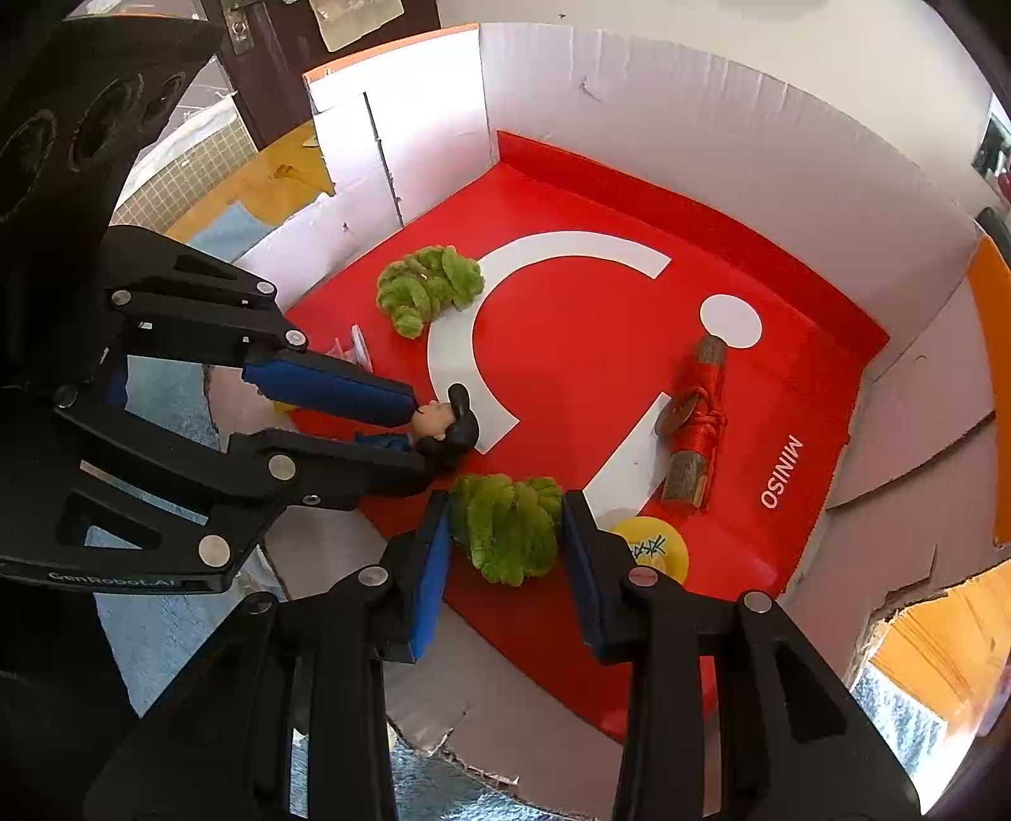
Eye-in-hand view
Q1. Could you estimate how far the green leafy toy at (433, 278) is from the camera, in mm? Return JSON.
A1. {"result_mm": 153}

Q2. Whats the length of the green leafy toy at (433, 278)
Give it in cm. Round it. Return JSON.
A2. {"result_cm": 4}

